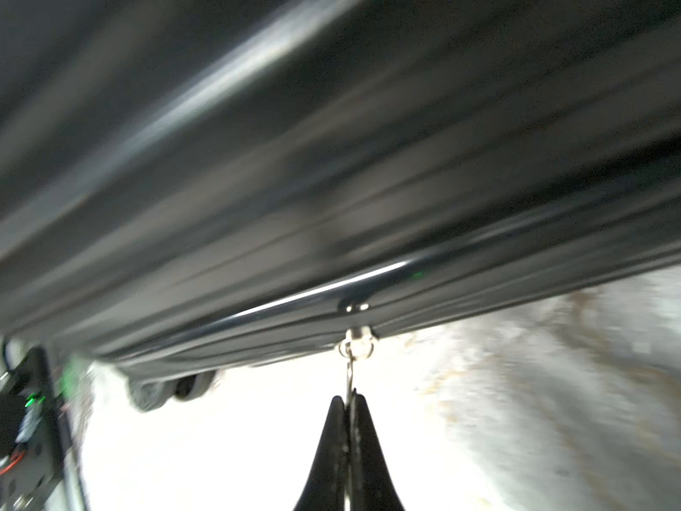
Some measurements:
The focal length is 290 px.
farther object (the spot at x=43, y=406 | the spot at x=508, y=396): The spot at x=43, y=406
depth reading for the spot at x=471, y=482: 5.6 inches
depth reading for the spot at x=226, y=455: 8.6 inches
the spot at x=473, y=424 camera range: 5.9 inches
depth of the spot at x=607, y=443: 4.9 inches
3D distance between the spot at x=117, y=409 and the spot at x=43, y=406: 5.3 inches
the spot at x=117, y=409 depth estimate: 11.6 inches
